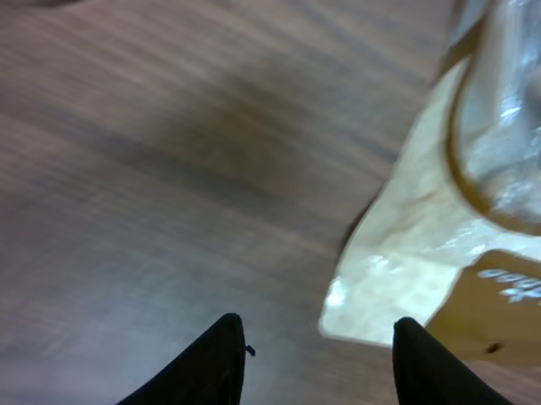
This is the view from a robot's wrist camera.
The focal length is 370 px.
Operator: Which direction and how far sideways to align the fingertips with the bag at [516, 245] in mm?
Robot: right: 84 mm
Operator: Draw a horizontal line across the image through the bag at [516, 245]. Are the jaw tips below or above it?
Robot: below
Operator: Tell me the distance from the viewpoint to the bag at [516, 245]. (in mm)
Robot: around 157 mm
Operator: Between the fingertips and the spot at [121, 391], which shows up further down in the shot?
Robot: the spot at [121, 391]
